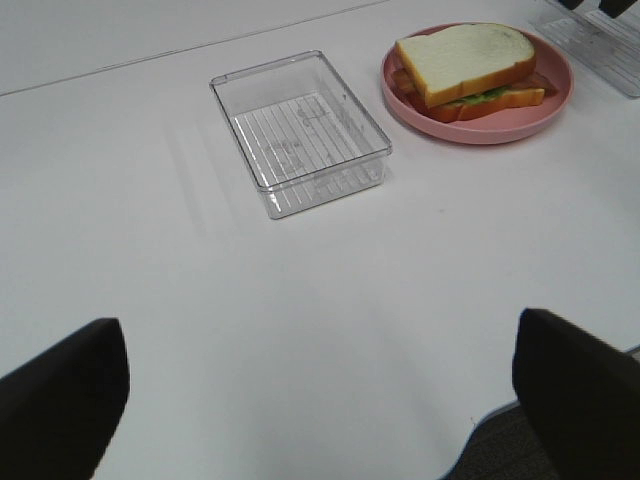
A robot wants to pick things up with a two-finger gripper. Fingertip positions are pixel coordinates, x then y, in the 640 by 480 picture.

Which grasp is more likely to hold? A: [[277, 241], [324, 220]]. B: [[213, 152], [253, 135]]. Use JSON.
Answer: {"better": "B", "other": "misses"}

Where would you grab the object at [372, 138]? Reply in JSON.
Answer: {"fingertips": [[226, 157], [251, 150]]}

